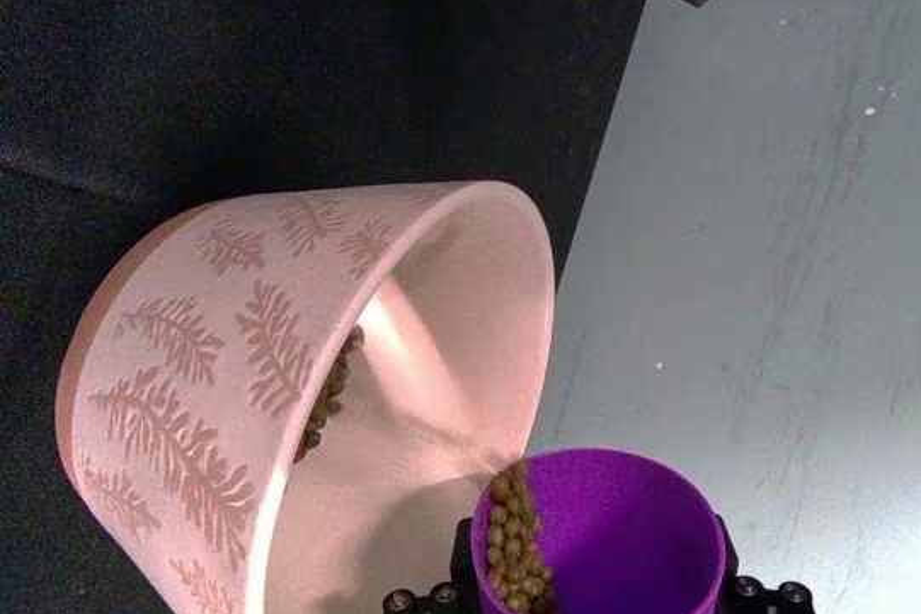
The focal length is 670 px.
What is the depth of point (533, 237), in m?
0.190
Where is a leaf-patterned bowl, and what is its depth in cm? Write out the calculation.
Pixel: (210, 337)
Edges: (168, 603), (421, 185)
Apparent size = sqrt((421 - 168)^2 + (603 - 185)^2) = 489 px
Physical size: about 10.0 cm
Depth = focal length * physical size / apparent size = 670 * 10.0 / 489 = 13.7 cm
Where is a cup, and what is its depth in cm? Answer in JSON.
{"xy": [630, 541], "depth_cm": 16.6}
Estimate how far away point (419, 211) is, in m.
0.134
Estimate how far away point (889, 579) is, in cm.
64.1
